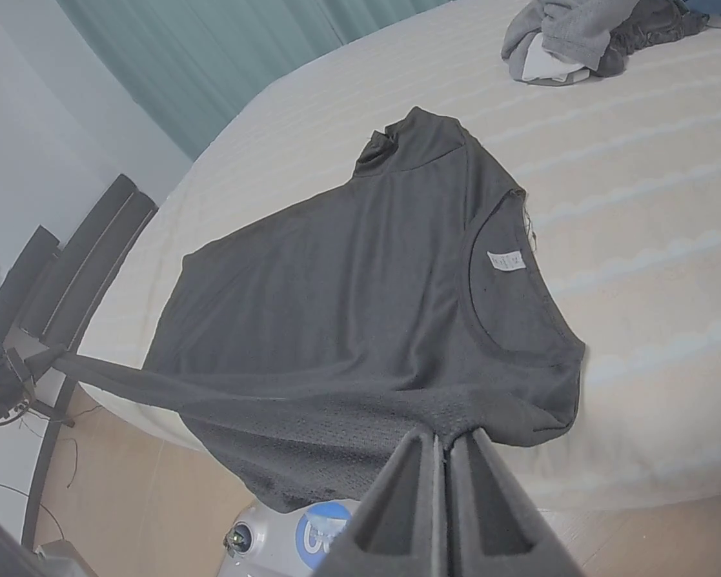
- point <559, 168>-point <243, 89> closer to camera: point <559, 168>
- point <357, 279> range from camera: 36.5 centimetres
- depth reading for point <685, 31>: 26.7 centimetres
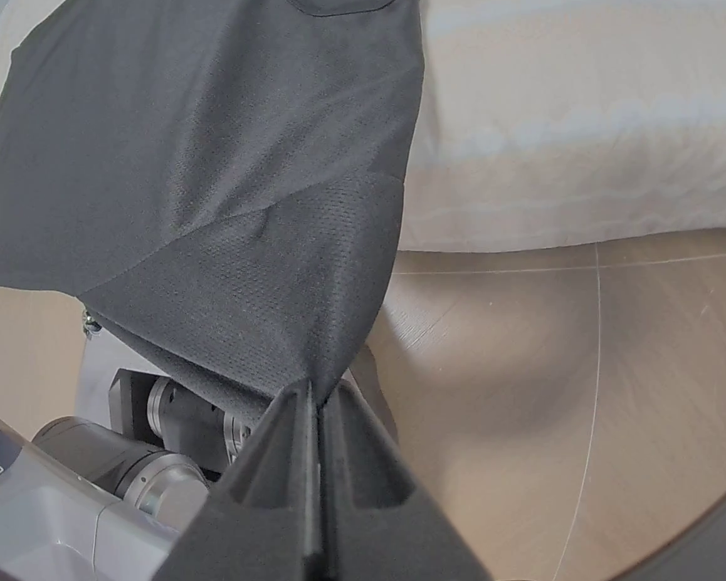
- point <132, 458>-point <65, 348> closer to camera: point <132, 458>
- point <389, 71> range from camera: 14.8 centimetres
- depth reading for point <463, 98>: 14.9 centimetres
